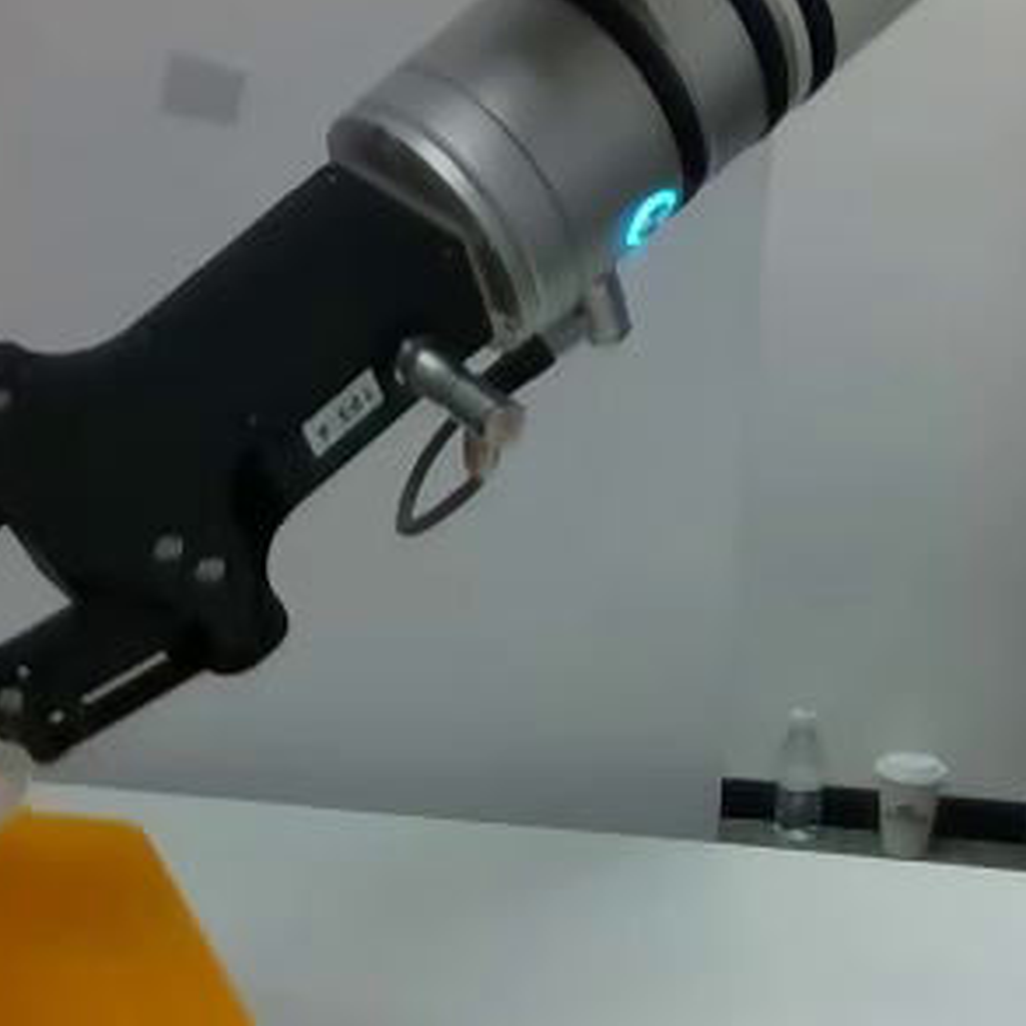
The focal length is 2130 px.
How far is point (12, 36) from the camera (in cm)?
77.3
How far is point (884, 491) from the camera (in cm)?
266.4
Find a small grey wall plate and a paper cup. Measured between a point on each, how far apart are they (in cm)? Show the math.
Small grey wall plate: pixel (201, 89), depth: about 77.1 cm
Paper cup: pixel (908, 803), depth: about 279.8 cm
Offset in the image plane: about 91.5 cm
Depth offset = 279.8 - 77.1 = 202.7 cm
Distance = sqrt(offset in the image plane^2 + depth offset^2) = sqrt(91.5^2 + 202.7^2) = 222.4 cm
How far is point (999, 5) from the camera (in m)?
2.457
